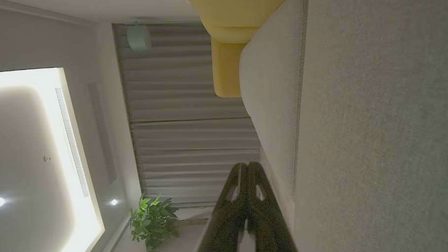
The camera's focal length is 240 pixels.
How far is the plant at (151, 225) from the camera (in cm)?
328.6
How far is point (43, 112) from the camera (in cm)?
260.9
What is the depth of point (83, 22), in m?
3.030
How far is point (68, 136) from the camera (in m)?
2.942
